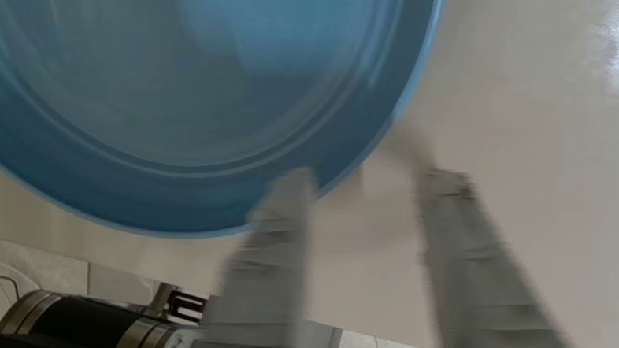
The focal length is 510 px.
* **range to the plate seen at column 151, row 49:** 19.3 centimeters
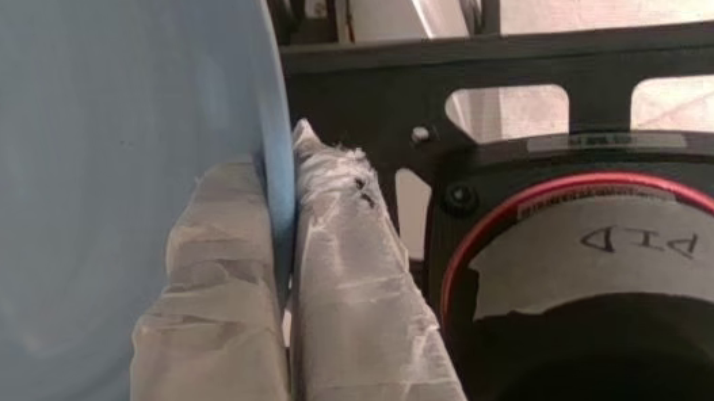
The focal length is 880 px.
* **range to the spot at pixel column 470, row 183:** 27.1 centimeters
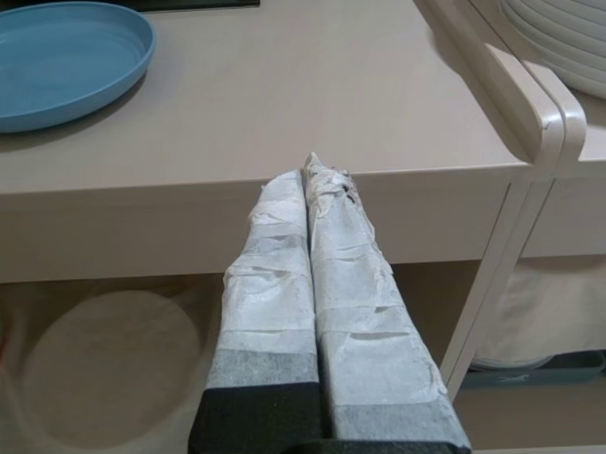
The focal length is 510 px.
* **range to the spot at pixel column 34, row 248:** 32.4 centimeters
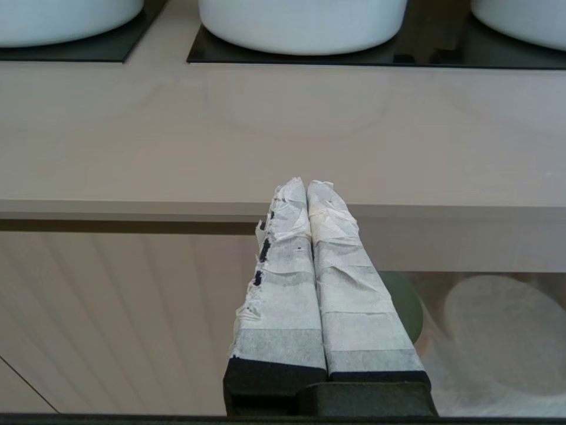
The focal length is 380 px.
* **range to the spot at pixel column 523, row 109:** 42.6 centimeters
